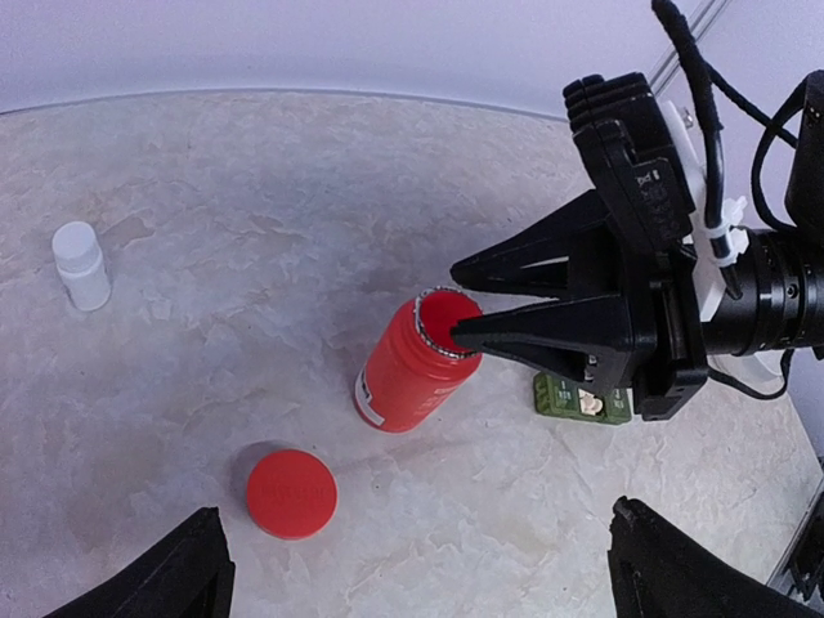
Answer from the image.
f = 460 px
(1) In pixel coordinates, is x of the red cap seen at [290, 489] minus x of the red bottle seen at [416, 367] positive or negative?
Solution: Negative.
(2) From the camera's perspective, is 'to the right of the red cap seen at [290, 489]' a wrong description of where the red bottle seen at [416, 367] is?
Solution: No.
